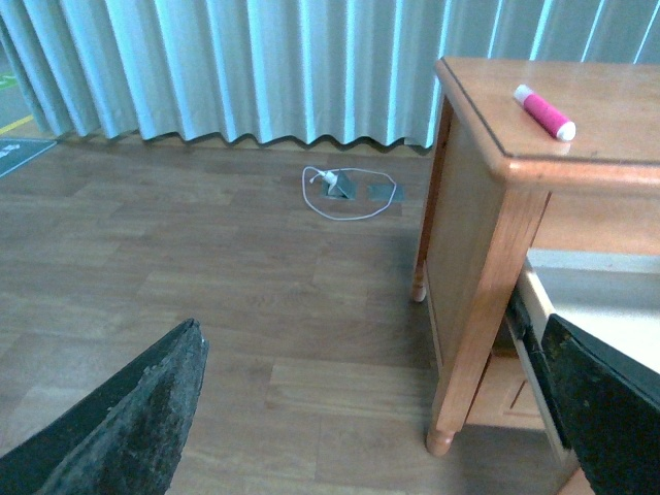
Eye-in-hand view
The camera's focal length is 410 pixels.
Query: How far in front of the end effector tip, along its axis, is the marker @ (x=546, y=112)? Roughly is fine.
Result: The marker @ (x=546, y=112): 0.32 m.
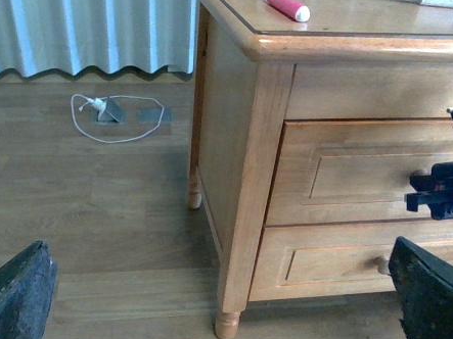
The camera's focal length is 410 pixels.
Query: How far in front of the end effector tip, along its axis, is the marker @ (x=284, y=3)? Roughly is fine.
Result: The marker @ (x=284, y=3): 0.40 m.
